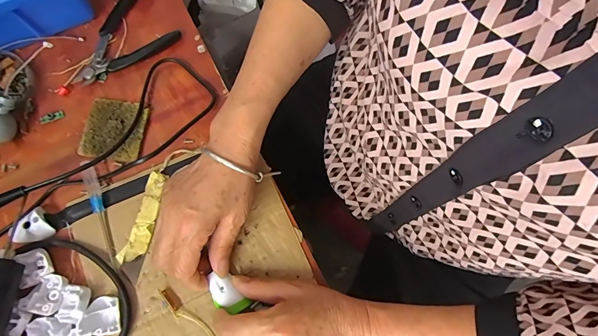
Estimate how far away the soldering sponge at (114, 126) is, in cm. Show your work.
Edge pixels: (129, 101), (113, 160)
True size ≈ 6.4 cm
Size in the image = √((129 − 113)² + (160 − 101)²) = 61 px
Focal length ≈ 350 px
Depth = focal length × true size / size in the image = 350 × 6.4 / 61 = 36.7 cm
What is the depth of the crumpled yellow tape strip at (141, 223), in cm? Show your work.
Edge pixels: (159, 171), (120, 265)
True size ≈ 9.8 cm
Size in the image = √((159 − 120)² + (265 − 171)²) = 102 px
Depth = focal length × true size / size in the image = 350 × 9.8 / 102 = 33.6 cm
